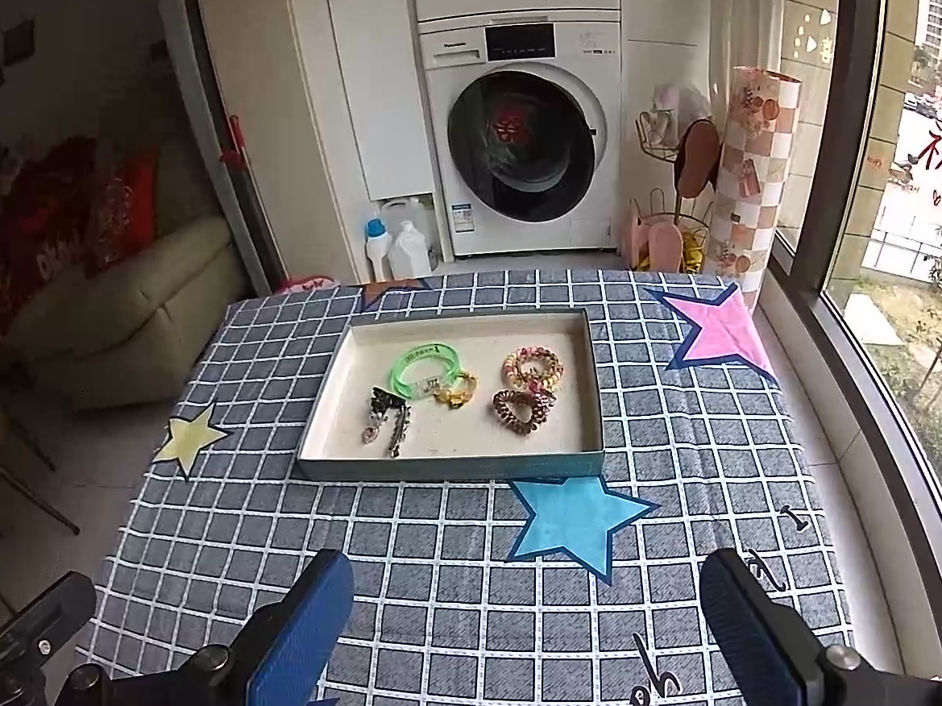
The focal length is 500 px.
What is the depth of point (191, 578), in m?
0.392
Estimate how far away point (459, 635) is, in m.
0.358
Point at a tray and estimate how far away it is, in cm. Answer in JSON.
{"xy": [467, 442], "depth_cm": 48.0}
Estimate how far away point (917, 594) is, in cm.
72.5
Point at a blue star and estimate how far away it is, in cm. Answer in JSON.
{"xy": [575, 515], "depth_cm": 42.4}
